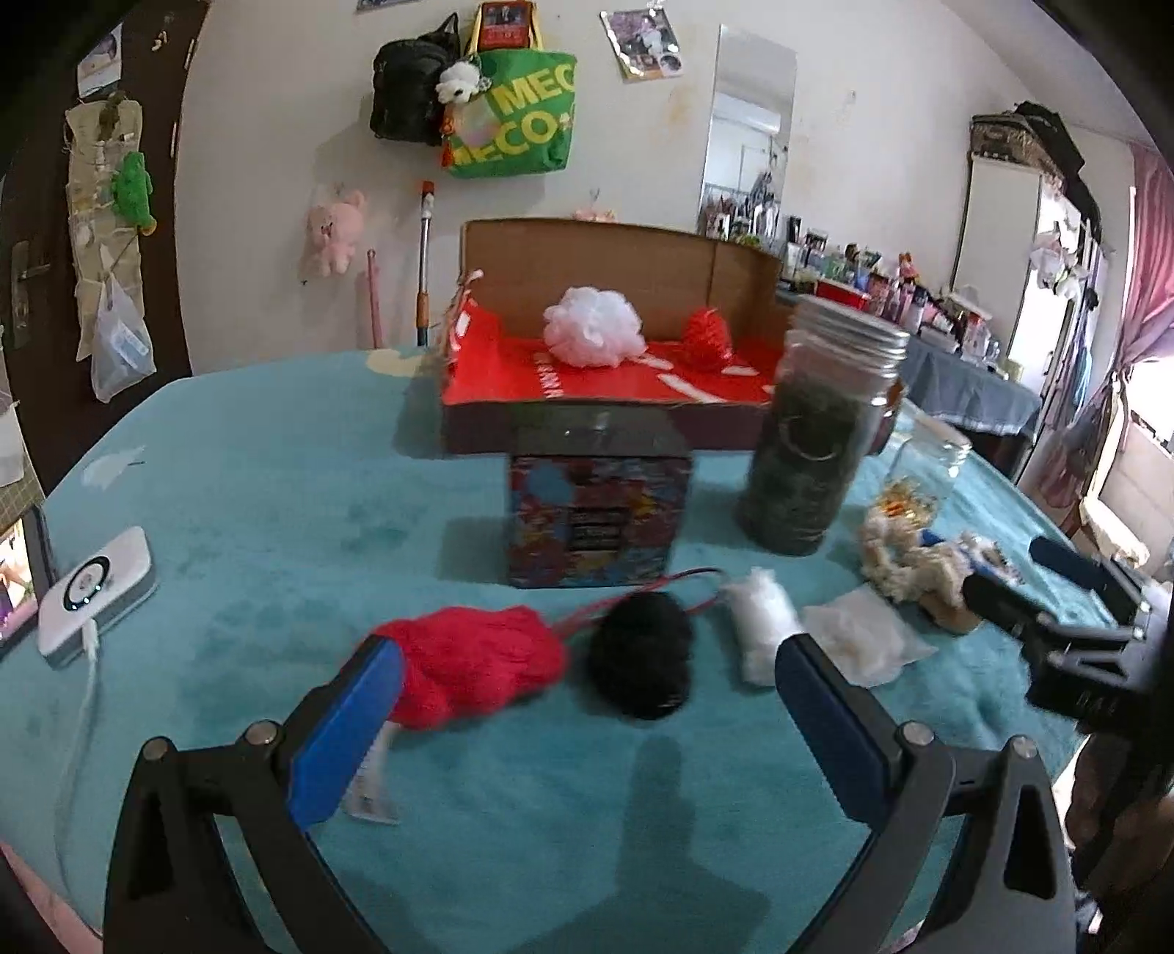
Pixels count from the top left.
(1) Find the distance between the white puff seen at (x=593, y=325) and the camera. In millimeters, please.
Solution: about 374 mm
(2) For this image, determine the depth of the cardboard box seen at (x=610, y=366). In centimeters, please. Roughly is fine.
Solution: about 41 cm
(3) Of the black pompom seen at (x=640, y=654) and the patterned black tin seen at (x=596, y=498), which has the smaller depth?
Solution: the black pompom
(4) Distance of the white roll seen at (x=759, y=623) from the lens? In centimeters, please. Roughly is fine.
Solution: about 16 cm
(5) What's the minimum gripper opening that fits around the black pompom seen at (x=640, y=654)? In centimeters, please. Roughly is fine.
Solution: about 4 cm
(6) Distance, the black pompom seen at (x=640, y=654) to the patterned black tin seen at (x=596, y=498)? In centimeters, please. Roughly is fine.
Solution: about 6 cm
